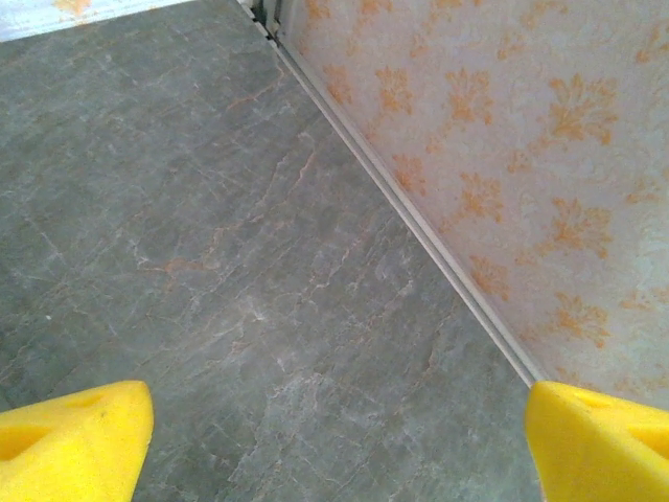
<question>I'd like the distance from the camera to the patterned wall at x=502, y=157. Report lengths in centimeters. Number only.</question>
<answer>35.4</answer>
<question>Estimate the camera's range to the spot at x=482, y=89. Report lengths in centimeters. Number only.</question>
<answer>33.8</answer>
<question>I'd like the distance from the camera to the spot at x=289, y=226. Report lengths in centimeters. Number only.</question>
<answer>36.7</answer>
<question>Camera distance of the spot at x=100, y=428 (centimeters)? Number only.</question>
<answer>7.5</answer>
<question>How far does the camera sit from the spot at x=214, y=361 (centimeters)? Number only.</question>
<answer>30.8</answer>
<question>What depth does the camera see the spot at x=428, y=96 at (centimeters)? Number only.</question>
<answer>38.8</answer>
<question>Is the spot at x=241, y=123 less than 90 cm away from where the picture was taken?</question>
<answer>Yes.</answer>
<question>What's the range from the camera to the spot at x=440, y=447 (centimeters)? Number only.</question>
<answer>32.7</answer>
